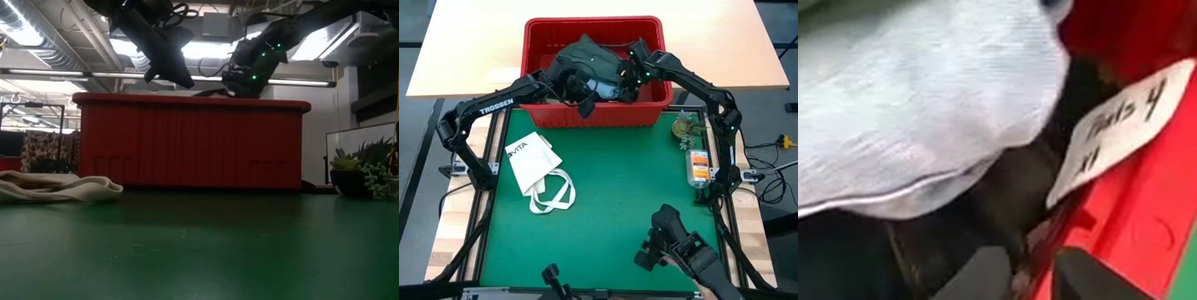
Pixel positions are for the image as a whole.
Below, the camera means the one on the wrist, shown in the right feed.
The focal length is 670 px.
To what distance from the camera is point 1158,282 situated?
0.176 metres

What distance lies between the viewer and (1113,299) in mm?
85

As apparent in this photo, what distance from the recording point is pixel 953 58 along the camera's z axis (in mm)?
200

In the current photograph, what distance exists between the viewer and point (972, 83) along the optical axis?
0.200m

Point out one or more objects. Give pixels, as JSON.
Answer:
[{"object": "paper tag", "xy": [1125, 121]}]
